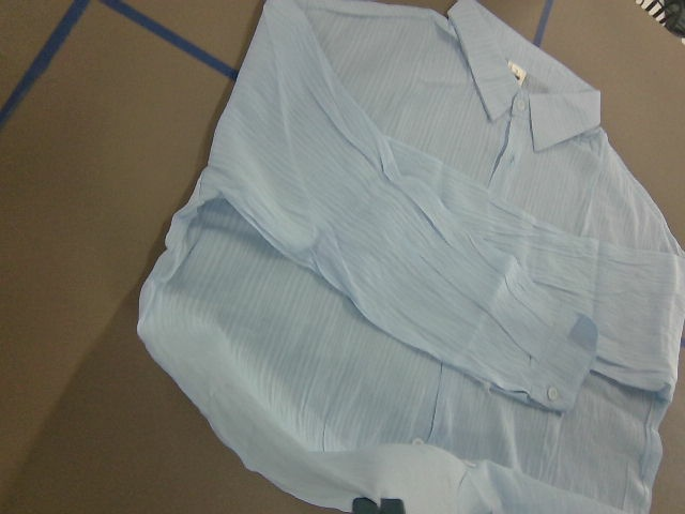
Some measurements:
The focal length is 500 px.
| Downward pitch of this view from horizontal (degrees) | 65 |
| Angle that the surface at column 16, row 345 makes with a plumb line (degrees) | 90 |
